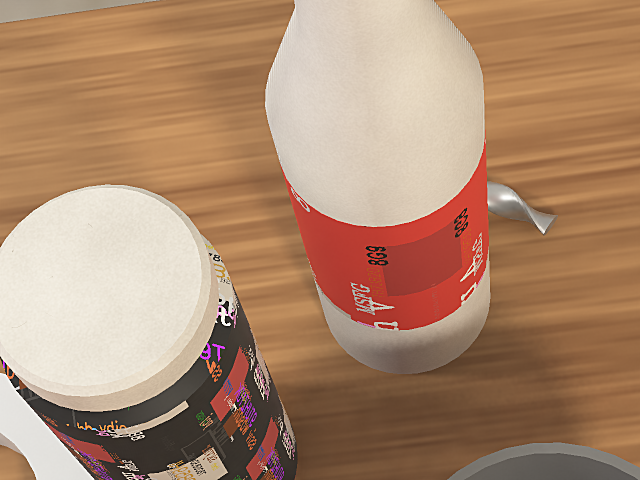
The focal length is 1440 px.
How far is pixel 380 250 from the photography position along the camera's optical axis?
1.360ft

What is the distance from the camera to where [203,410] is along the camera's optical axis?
378mm

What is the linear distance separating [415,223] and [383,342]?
0.086 m

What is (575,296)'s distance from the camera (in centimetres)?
50.9

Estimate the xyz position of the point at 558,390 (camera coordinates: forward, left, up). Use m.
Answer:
(0.494, -0.082, -0.052)

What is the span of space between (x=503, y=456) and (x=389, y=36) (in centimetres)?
12.2

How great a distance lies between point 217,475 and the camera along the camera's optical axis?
0.418 meters

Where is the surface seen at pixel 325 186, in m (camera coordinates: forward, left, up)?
(0.387, -0.001, 0.014)

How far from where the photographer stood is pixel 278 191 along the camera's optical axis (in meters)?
0.542

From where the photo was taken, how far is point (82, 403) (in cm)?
35.5

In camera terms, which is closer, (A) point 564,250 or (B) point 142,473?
(B) point 142,473

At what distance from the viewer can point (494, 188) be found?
522 mm

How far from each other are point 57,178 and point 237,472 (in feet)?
0.580

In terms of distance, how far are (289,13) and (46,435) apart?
0.652 ft

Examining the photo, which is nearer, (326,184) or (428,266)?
(326,184)

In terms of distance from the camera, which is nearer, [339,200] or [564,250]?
[339,200]

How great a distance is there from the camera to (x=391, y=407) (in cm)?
49.9

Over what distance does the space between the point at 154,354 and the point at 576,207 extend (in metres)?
0.223

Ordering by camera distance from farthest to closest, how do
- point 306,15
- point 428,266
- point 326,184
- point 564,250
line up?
point 564,250
point 428,266
point 326,184
point 306,15

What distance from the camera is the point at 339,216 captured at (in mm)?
401

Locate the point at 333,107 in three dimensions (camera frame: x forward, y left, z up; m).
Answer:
(0.364, -0.003, 0.034)

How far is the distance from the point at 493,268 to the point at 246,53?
135 millimetres

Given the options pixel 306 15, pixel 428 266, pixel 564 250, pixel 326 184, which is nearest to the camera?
pixel 306 15
